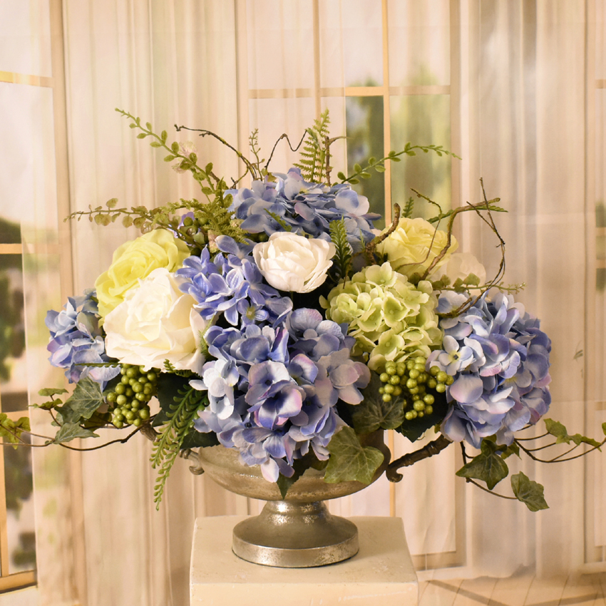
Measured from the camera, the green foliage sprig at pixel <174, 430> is 0.95 meters away.
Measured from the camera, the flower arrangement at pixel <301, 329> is 0.94 meters away.
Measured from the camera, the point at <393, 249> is 1.01 meters away.
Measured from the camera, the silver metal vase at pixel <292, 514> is 1.05 meters away.
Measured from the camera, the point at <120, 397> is 0.96 meters away.
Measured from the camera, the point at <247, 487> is 1.00 meters away.
